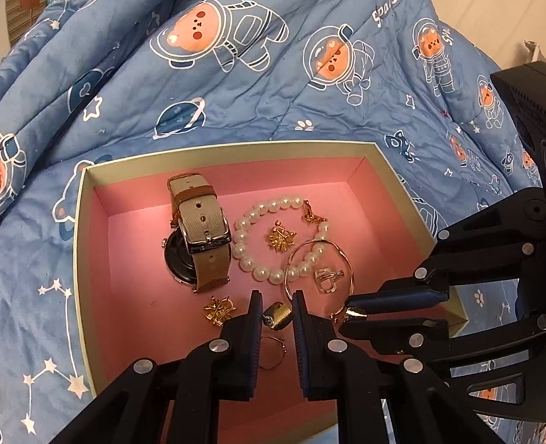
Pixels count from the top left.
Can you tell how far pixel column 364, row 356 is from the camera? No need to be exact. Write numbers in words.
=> Sixty-nine millimetres
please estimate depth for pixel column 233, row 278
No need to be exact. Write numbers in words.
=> One hundred forty-four millimetres
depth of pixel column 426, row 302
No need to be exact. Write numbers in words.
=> One hundred six millimetres
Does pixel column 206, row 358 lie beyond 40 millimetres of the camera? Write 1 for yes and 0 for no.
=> 1
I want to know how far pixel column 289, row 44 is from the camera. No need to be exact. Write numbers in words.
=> One hundred eighty-nine millimetres
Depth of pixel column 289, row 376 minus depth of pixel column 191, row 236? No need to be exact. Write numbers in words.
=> Twenty-seven millimetres
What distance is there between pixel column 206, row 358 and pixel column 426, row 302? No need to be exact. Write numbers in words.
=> One hundred seven millimetres
